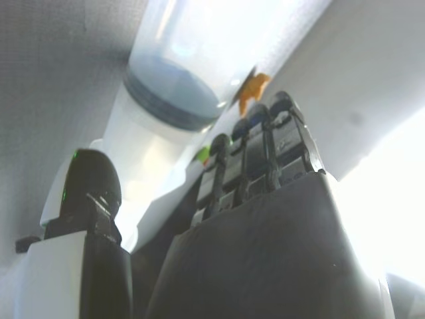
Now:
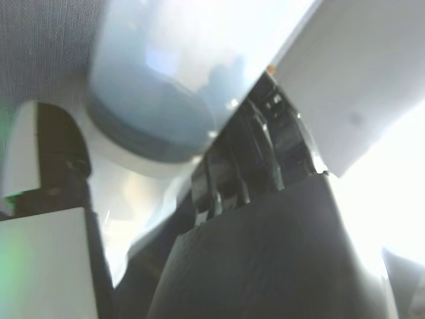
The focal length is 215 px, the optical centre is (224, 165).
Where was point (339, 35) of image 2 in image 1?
[331, 52]
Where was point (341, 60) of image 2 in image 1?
[333, 75]
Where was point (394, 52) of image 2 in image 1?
[382, 69]
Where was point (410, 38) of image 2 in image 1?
[396, 57]
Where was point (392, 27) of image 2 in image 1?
[380, 46]
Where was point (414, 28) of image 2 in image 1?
[400, 48]
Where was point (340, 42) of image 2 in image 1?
[332, 58]
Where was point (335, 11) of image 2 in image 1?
[327, 30]
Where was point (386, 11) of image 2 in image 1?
[373, 32]
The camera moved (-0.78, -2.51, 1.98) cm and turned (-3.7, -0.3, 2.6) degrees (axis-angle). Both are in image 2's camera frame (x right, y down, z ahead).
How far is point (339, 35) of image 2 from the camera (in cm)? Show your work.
In image 1: (331, 52)
Lens distortion: small
Without the rotation = (331, 52) rotated by (3.7, 0.3, -2.6) degrees = (331, 28)
Disparity in x = 331 − 339 = -8 px, too small to triangulate
Depth ≈ 43.1 cm
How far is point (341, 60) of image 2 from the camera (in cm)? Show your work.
In image 1: (333, 75)
Lens distortion: small
Without the rotation = (333, 75) rotated by (3.7, 0.3, -2.6) degrees = (333, 53)
Disparity in x = 333 − 341 = -8 px, too small to triangulate
Depth ≈ 45.2 cm
